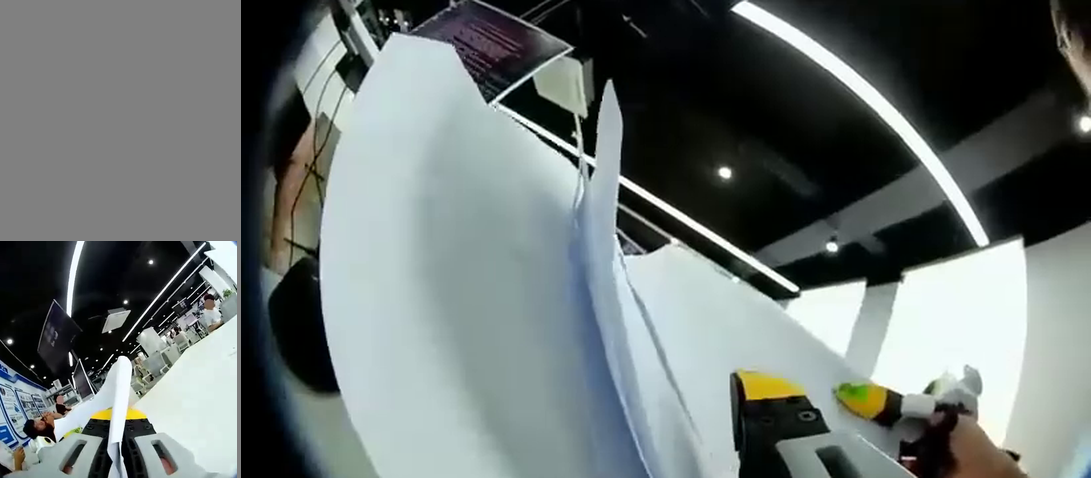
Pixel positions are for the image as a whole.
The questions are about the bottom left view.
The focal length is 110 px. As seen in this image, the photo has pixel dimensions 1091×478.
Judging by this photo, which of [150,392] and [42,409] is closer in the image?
[150,392]

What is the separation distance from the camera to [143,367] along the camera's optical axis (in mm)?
2656

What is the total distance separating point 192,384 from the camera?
29.0cm

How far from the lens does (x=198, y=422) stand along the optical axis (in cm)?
12.9

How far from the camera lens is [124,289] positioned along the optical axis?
8.448ft

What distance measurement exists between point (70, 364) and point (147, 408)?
4.589 metres

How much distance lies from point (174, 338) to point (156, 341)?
6.518 ft

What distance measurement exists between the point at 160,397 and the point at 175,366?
376mm

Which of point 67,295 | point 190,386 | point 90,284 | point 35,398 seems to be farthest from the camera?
point 35,398

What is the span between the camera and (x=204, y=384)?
22.5cm

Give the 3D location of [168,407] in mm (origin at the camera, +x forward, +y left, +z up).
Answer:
(274, -154, -147)

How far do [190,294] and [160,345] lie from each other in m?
3.632

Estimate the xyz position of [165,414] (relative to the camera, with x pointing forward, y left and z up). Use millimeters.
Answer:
(245, -133, -155)

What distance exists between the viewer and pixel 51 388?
393.4 centimetres

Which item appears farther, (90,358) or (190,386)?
(90,358)

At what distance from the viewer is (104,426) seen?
0.073 meters

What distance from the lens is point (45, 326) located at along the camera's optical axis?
2.237ft

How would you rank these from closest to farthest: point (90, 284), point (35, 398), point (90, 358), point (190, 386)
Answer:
1. point (190, 386)
2. point (90, 284)
3. point (35, 398)
4. point (90, 358)

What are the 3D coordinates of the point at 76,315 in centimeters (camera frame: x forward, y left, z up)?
(251.2, 114.6, 120.8)

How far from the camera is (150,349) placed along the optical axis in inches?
203.48

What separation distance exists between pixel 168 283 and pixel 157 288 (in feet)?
1.673

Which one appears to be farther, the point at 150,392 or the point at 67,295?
the point at 67,295

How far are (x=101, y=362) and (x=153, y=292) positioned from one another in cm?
383.0
